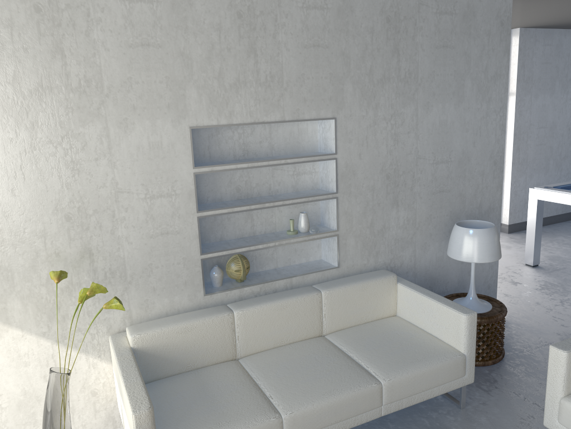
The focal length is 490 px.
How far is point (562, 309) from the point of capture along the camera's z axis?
4111mm

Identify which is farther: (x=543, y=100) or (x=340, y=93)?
(x=543, y=100)

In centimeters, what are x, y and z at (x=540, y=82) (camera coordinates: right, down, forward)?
(315, -163, 612)

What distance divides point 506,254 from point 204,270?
3.86 metres

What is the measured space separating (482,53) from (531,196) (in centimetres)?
207

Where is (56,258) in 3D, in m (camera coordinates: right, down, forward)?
(-1.17, 0.22, 2.53)

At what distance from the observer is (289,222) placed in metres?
3.33

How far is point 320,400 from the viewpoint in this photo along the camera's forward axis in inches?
94.3

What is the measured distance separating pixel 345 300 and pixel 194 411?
116 centimetres

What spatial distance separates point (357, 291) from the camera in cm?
311

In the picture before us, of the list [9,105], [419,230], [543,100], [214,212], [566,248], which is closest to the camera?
[9,105]

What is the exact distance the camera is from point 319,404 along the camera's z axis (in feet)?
7.81

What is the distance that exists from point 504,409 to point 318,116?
2.03 m

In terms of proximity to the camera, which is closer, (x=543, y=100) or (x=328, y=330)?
(x=328, y=330)

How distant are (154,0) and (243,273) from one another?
160 centimetres

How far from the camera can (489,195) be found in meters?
3.80

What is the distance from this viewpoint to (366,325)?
314cm

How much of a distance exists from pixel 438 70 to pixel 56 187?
2.51 metres

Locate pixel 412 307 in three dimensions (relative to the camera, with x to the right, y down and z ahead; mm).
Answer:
(807, 590, 3144)

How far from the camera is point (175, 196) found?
2743 mm

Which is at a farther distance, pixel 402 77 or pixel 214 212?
pixel 402 77

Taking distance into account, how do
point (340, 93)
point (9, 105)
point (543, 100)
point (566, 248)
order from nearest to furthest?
1. point (9, 105)
2. point (340, 93)
3. point (566, 248)
4. point (543, 100)

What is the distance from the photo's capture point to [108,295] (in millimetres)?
2681
